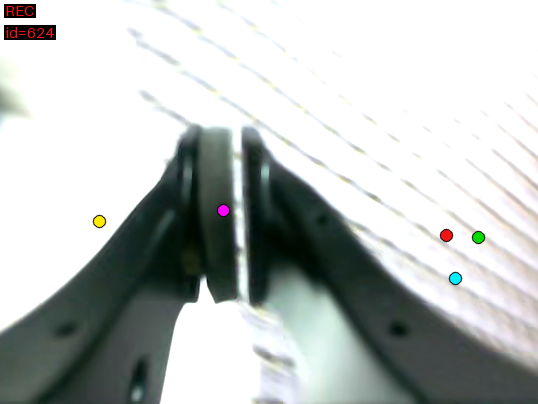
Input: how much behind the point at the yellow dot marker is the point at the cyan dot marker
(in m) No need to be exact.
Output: about 0.15 meters
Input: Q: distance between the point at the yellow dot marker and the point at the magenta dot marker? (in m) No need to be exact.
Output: about 0.14 meters
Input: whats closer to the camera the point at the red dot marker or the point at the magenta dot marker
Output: the point at the magenta dot marker
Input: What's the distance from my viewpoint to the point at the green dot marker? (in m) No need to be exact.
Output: about 0.38 meters
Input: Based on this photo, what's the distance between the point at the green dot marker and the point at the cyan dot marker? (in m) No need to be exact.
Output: about 0.05 meters
